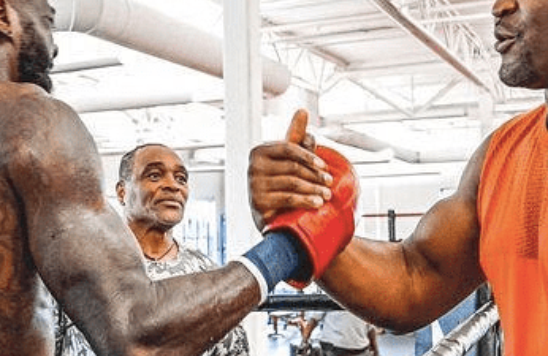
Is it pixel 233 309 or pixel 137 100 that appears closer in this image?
pixel 233 309

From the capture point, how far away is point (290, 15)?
29.2 feet

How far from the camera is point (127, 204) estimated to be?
9.98 ft

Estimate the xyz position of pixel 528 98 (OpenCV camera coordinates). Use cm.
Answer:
(378, -118, 1274)

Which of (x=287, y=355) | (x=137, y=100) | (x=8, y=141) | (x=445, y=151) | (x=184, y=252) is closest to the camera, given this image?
(x=8, y=141)

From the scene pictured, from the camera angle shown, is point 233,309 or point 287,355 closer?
point 233,309

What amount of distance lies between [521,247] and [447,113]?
1207 cm

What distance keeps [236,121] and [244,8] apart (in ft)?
1.90

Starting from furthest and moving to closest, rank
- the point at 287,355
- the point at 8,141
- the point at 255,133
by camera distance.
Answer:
1. the point at 287,355
2. the point at 255,133
3. the point at 8,141

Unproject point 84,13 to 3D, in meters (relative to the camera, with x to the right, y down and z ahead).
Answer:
(-1.17, -1.02, 5.30)

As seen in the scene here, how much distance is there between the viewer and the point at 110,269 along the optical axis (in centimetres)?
149

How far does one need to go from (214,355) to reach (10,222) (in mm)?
1416

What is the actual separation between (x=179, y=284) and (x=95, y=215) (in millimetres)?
193

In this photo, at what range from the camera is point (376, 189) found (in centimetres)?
1888

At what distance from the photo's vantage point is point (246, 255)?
1614mm

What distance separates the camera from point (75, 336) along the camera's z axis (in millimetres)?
2569

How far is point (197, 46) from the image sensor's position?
6407mm

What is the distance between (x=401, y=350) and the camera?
11961mm

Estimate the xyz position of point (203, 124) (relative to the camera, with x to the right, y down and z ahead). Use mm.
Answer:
(-1342, -1029, 16406)

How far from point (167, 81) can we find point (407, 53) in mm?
3446

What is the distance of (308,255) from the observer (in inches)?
63.0

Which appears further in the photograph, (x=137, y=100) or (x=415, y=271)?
(x=137, y=100)

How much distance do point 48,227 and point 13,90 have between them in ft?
0.99
